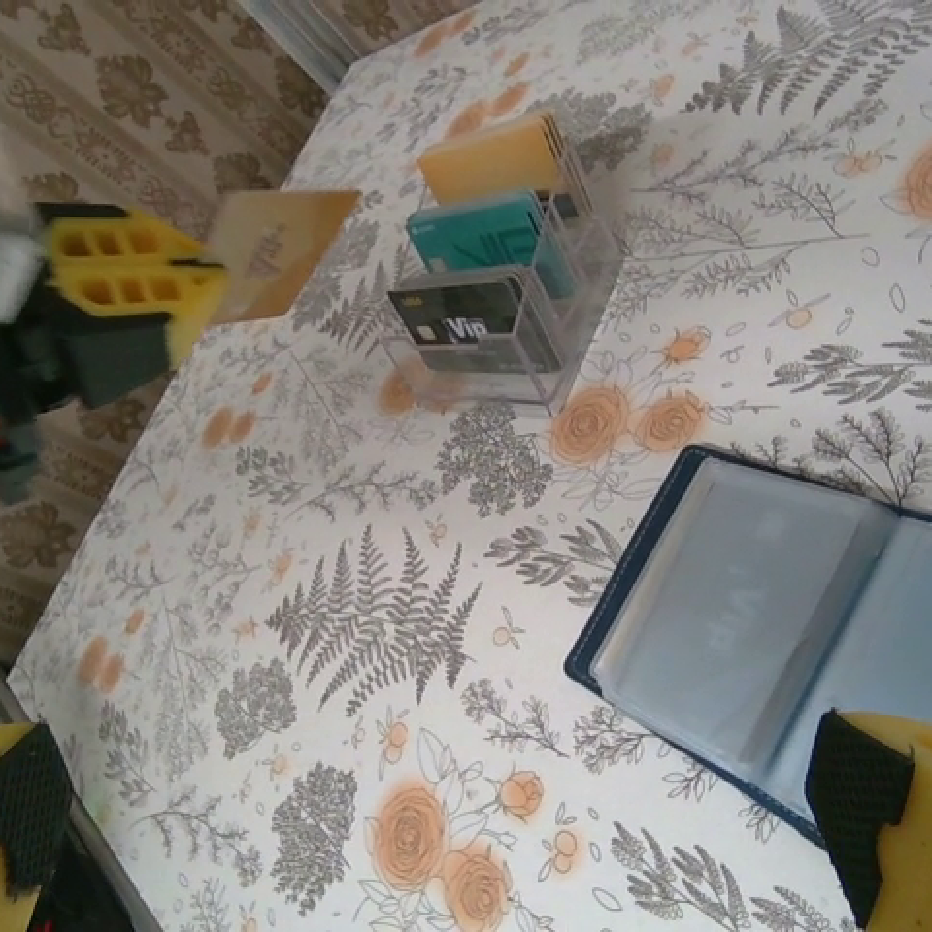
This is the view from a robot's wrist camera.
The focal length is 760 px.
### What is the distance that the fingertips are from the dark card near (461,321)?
Approximately 12.4 in.

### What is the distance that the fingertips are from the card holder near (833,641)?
Approximately 7.2 in.

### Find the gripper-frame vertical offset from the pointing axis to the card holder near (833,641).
2.9 in down.

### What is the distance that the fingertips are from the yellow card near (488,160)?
Approximately 13.4 in.

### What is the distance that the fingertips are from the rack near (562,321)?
Approximately 11.6 in.

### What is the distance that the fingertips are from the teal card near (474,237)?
Approximately 12.8 in.

